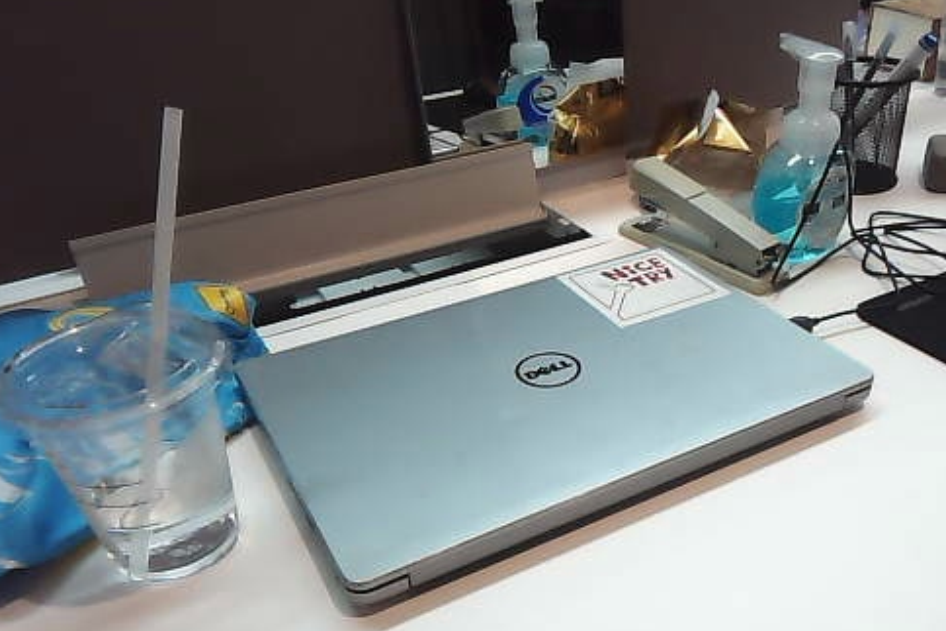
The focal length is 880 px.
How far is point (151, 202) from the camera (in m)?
0.674
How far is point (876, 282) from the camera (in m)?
0.664
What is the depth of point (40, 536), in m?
0.423
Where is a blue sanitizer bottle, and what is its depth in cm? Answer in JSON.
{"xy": [792, 170], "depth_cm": 65.9}
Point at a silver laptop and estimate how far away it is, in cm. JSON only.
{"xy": [452, 434], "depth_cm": 48.3}
